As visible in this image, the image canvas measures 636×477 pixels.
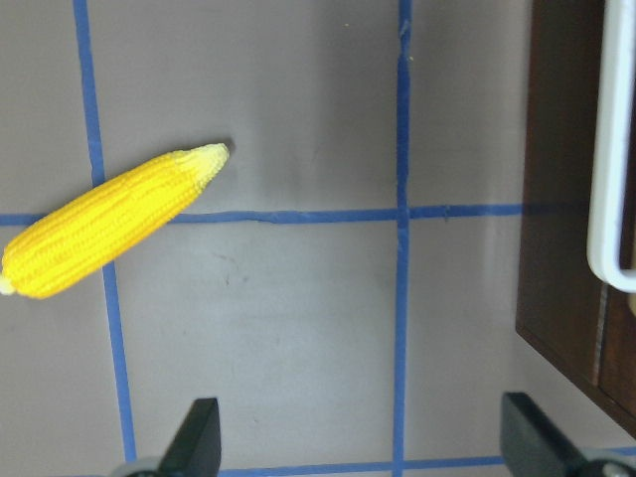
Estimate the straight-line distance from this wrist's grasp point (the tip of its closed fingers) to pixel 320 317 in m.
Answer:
0.197

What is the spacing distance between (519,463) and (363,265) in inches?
8.79

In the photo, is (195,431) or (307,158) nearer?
(195,431)

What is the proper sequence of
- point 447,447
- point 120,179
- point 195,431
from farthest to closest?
point 447,447, point 120,179, point 195,431

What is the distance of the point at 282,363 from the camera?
0.363 metres

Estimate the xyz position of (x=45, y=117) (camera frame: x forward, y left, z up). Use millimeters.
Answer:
(331, 200, 87)

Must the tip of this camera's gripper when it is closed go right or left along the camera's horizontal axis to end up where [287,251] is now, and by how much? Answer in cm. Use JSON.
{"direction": "left", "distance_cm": 3.8}

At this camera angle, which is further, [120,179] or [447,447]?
[447,447]

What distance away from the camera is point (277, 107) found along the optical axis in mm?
324

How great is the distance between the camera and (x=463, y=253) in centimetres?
35.2

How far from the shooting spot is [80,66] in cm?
31.9

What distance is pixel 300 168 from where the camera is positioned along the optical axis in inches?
13.10

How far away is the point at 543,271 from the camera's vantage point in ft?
1.145

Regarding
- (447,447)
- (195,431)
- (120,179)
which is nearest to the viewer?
(195,431)

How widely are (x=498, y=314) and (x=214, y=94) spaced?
27.3 centimetres

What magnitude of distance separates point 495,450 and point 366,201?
0.241m

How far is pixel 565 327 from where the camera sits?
0.336 m

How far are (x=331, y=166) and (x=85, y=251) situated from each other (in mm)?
184

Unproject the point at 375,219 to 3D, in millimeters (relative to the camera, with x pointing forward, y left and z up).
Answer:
(343, -39, 14)

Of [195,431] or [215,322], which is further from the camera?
[215,322]

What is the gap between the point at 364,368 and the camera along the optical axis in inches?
14.41

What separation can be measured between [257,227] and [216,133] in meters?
0.073

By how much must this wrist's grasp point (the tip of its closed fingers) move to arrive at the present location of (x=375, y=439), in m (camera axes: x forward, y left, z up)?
(0.219, -0.032, -0.109)

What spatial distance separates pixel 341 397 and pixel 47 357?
0.231 m

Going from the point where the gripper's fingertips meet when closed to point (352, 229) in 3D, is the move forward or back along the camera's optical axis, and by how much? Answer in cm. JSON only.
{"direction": "forward", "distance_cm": 18.3}

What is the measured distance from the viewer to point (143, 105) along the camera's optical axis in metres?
0.331

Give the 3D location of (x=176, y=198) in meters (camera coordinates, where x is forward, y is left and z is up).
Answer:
(0.322, 0.102, 0.028)
